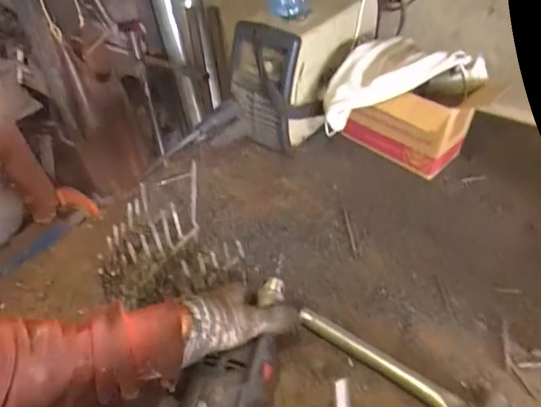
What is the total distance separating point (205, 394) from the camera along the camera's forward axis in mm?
407

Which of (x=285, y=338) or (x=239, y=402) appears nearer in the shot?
(x=239, y=402)

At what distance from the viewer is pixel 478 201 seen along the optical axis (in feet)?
2.188

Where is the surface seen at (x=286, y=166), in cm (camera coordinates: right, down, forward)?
(3.0, -6.8, 73.8)

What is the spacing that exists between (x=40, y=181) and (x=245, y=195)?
2.561 ft

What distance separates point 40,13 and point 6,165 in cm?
46.2

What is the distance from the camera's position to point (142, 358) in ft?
1.227

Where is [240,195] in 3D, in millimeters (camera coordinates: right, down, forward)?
(-52, -14, 699)

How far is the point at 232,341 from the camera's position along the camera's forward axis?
0.413 metres

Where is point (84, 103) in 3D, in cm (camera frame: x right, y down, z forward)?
(-49.2, -26.3, 106.2)

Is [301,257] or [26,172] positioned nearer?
[301,257]

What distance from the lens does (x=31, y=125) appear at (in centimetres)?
116.3

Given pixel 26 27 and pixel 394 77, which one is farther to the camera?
pixel 26 27

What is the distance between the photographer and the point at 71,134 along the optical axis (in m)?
1.251

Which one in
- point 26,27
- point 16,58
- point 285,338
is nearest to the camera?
point 285,338

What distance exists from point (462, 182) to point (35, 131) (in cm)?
113.8

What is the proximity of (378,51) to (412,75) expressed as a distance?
0.088 metres

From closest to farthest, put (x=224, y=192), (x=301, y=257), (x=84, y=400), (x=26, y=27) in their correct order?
(x=84, y=400) → (x=301, y=257) → (x=224, y=192) → (x=26, y=27)

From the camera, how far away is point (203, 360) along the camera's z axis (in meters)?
0.428

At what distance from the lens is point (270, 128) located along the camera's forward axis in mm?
736

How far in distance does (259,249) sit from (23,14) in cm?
79.4

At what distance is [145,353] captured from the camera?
0.375 m

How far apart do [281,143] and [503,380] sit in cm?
49.8
